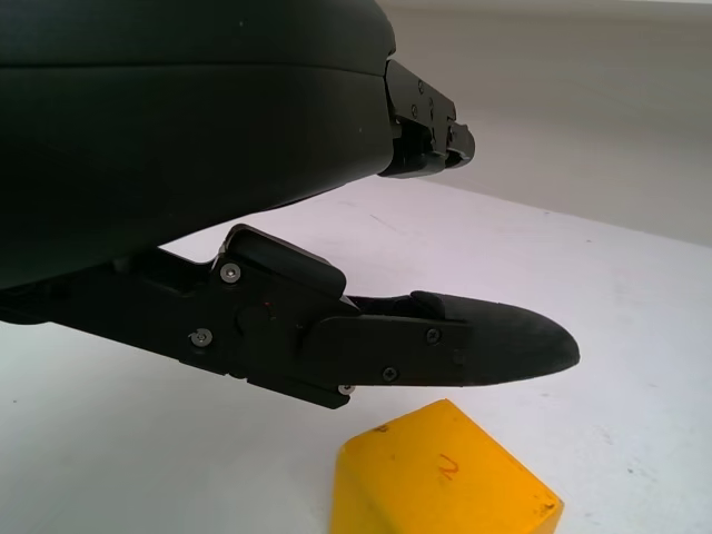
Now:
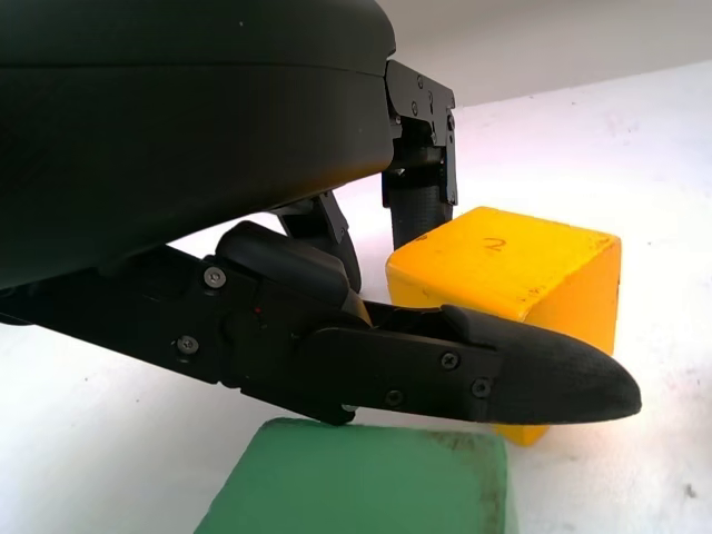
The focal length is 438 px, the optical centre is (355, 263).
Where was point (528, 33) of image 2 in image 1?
[562, 156]
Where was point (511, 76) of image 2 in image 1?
[533, 186]
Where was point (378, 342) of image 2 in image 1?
on the gripper
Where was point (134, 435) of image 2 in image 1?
[46, 503]
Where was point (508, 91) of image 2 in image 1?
[526, 199]
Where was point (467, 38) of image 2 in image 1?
[506, 137]
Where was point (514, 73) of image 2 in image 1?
[536, 185]
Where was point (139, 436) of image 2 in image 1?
[52, 507]
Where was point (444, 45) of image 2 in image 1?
[482, 133]
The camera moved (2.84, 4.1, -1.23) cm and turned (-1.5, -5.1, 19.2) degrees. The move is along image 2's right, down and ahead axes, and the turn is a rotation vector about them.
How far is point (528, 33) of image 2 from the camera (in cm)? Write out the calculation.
Match in image 1: (562, 156)
Lens distortion: small
With the camera's turn undone = (562, 156) rotated by (1.5, 5.1, -19.2) degrees = (561, 67)
Parallax in y = 67 - 33 = 34 px
Pixels from centre = 67 - 263 = -196 px
Depth = (focal length * move down - pixels from centre * move ahead) / parallax = (438 * 4.1 - (-196) * (-1.23)) / 34 = (1795.8 - 241.08) / 34 = 1554.72 / 34 = 45.7 cm
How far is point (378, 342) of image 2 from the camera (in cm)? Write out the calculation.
Match in image 1: it moves with the camera, so can't triangulate
Estimated depth ≈ 8.0 cm
